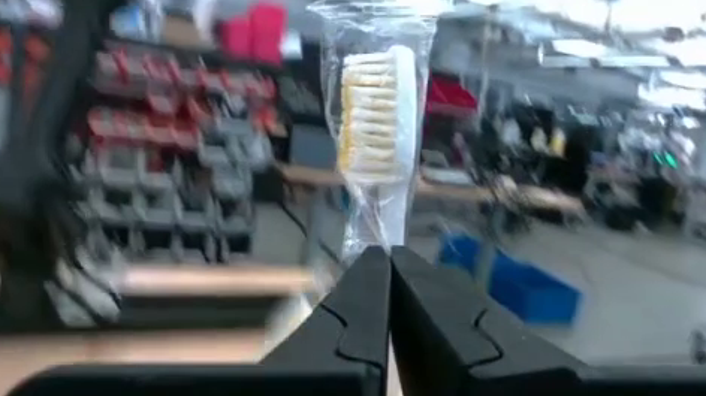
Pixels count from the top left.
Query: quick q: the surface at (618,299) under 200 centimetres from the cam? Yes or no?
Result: no
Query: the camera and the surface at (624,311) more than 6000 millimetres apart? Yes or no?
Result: no
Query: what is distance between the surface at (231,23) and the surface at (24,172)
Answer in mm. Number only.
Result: 1786
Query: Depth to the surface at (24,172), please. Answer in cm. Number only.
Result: 42.0
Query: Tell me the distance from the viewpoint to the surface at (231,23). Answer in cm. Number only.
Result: 203.4
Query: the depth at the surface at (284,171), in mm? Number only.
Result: 2127
